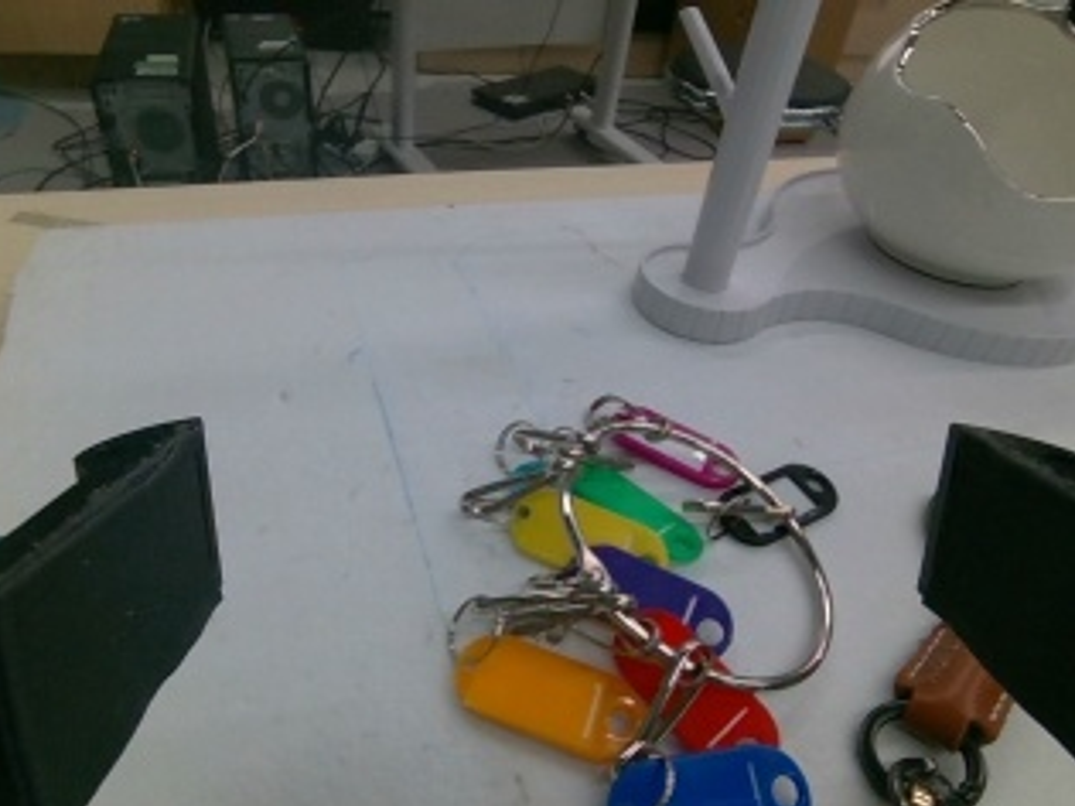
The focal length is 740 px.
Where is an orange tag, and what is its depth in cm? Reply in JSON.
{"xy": [960, 705], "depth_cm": 18.1}
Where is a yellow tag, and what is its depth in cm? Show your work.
Location: (547, 695)
Edge pixels: (457, 660), (635, 731)
Span in pixels = √((635 - 457)² + (731 - 660)²) = 192 px
Physical span ≈ 4.7 cm
Distance from the camera = focal length · physical span / span in pixels = 740 · 4.7 / 192 = 18.1 cm
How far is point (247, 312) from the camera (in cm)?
29.7
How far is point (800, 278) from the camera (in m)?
0.331
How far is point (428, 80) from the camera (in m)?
2.438
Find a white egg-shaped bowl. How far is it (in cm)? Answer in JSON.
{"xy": [1018, 148], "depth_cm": 36.3}
